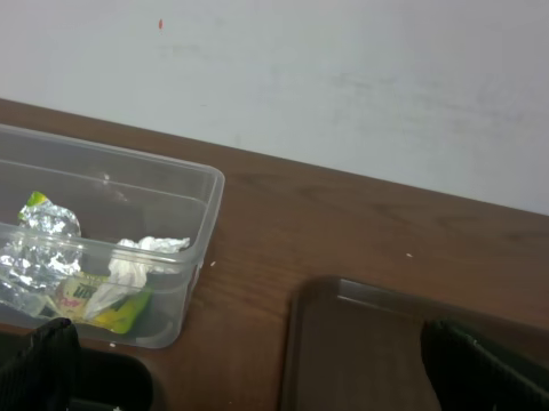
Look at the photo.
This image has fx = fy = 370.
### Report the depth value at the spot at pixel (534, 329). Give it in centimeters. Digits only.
38.6

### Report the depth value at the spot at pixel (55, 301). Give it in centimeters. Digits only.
26.4

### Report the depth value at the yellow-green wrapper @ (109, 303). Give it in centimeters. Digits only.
25.7

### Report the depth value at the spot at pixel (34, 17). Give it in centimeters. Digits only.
53.4

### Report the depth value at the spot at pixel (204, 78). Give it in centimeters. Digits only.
57.1

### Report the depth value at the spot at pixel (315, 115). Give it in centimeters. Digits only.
59.6

